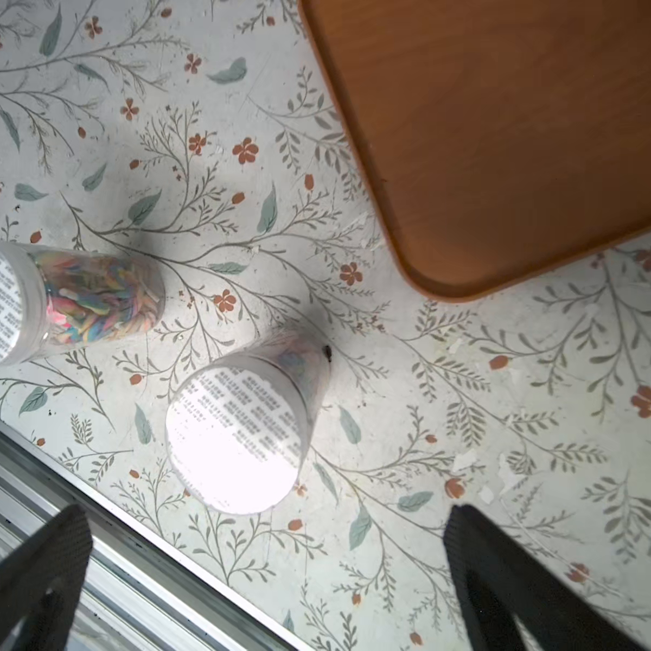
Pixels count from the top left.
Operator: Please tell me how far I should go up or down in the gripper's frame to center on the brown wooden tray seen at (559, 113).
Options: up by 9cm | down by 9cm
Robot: up by 9cm
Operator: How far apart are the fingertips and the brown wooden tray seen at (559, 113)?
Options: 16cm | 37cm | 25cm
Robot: 25cm
